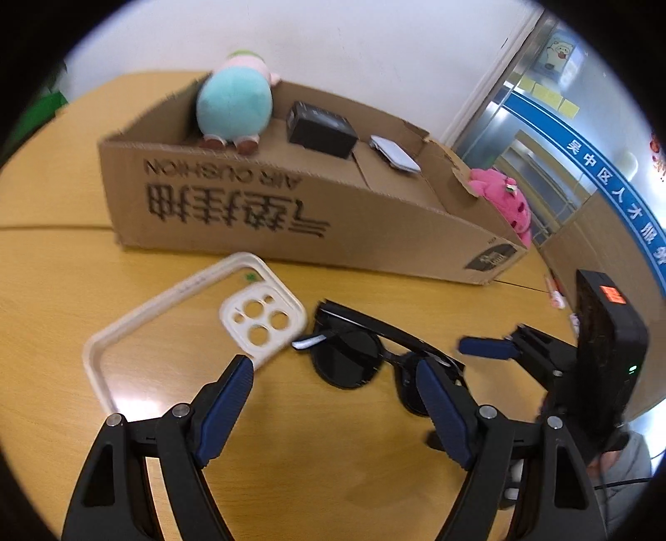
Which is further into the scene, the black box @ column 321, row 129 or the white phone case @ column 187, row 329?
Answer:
The black box.
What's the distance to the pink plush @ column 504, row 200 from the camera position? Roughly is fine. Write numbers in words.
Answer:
Forty-six centimetres.
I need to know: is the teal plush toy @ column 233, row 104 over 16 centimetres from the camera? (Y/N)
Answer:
Y.
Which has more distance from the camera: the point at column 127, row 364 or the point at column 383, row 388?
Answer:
The point at column 383, row 388.
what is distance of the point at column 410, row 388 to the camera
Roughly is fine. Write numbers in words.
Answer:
Seventeen centimetres.
